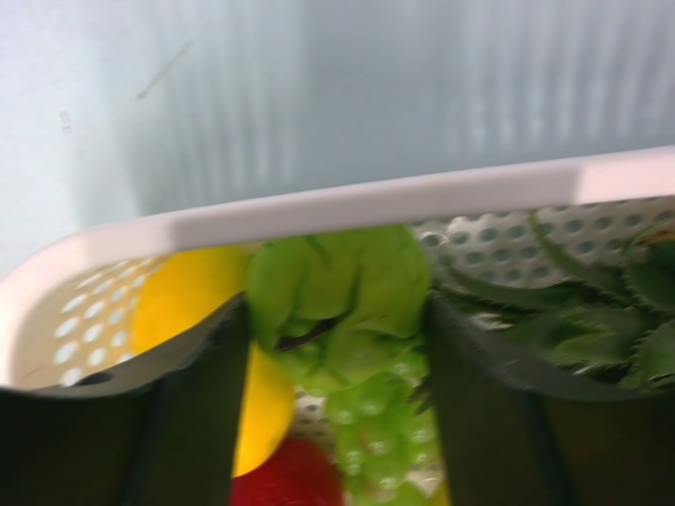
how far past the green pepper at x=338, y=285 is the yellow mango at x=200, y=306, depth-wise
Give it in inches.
1.1 inches
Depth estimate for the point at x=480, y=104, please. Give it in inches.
6.2 inches
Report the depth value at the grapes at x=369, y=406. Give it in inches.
6.7 inches
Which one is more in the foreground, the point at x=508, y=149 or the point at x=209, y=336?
The point at x=209, y=336
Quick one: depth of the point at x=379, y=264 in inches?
5.0 inches
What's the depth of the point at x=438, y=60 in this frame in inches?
6.0 inches
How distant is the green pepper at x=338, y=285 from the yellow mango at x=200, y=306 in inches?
2.3 inches
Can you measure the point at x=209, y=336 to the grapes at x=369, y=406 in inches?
3.6 inches
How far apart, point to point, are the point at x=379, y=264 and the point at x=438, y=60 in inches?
3.3 inches
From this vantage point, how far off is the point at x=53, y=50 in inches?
6.4 inches
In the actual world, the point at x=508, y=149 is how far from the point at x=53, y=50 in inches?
7.3 inches
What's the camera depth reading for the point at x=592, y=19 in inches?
5.6 inches
